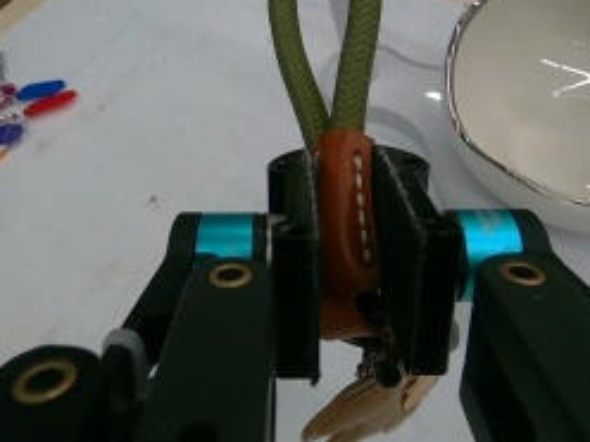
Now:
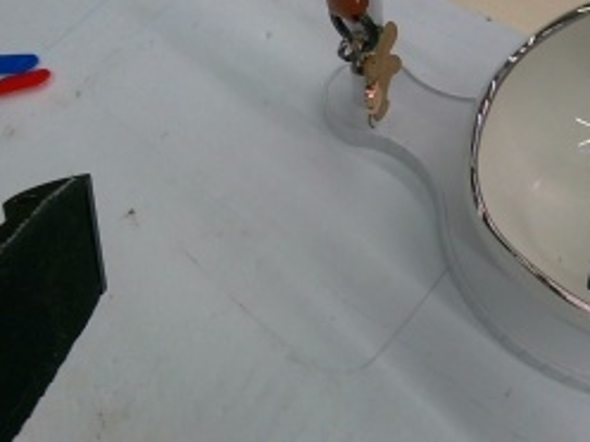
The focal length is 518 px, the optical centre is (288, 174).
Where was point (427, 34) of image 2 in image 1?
[410, 23]
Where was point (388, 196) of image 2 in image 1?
hidden
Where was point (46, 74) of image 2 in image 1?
[72, 94]
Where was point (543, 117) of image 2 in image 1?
[512, 61]
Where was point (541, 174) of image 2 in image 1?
[520, 117]
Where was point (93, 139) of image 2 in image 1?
[117, 142]
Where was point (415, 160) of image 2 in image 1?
[407, 123]
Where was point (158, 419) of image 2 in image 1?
hidden
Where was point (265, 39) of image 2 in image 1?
[266, 44]
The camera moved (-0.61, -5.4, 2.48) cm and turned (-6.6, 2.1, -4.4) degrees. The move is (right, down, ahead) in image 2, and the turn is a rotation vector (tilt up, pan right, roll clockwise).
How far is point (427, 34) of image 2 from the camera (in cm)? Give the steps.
Match in image 1: (410, 23)
Lens distortion: small
Corrected for the turn = (410, 23) rotated by (6.6, -2.1, 4.4) degrees = (409, -33)
Shift in y = -33 - 34 = -67 px
Pixels from centre = -33 - 174 = -207 px
Depth = (focal length · move down - pixels from centre · move ahead) / shift = (518 · (-5.4) - (-207) · 2.48) / (-67) = (-2797.2 - (-513.36)) / (-67) = -2283.84 / (-67) = 34.1 cm
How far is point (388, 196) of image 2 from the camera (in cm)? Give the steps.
Match in image 1: hidden, so can't triangulate
Estimated depth ≈ 29.0 cm
